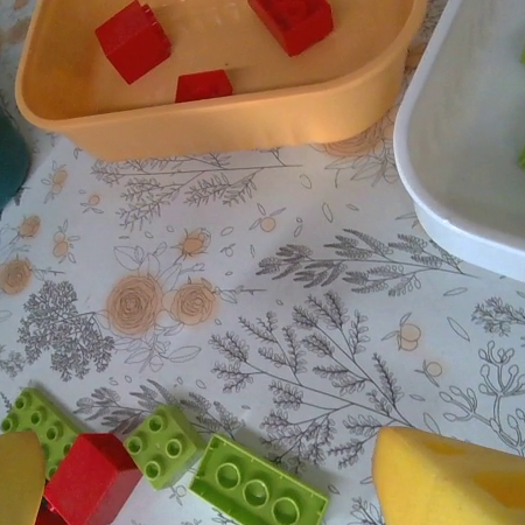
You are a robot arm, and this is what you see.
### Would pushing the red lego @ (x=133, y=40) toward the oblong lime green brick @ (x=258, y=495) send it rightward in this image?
yes

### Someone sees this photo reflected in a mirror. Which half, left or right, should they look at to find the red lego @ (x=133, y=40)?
right

